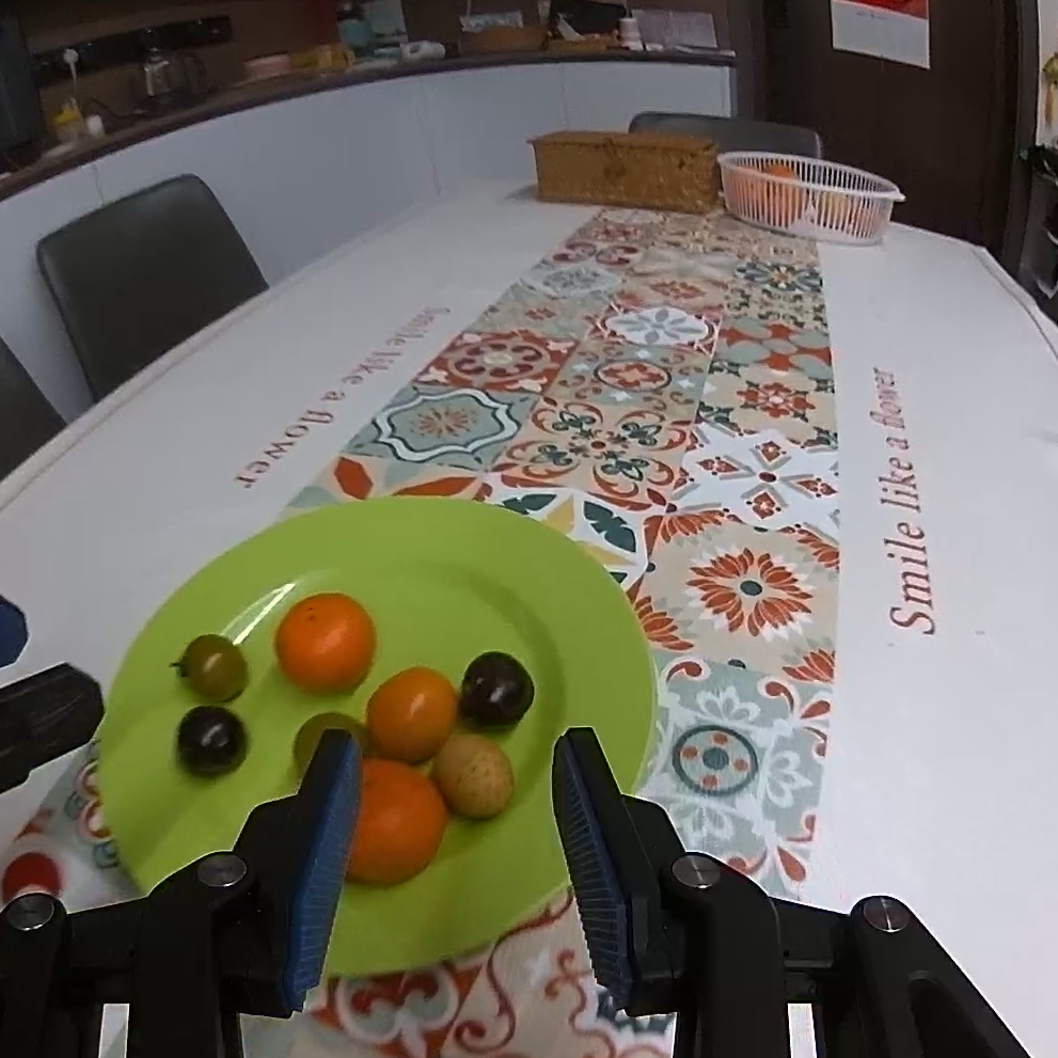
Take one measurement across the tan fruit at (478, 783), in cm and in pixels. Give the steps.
Real size ≈ 3.0 cm
Edges: (454, 733), (494, 817)
Size in the image = sqrt((494 - 454)^2 + (817 - 733)^2) = 93 px
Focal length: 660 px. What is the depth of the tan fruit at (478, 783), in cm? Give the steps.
Distance from the camera = focal length * real size / size in the image = 660 * 3.0 / 93 = 21.3 cm
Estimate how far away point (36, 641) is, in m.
0.31
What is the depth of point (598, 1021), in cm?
15.9
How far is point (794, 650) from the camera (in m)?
0.25
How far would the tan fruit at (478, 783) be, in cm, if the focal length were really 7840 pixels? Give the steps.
Distance from the camera = focal length * real size / size in the image = 7840 * 3.0 / 93 = 252.9 cm
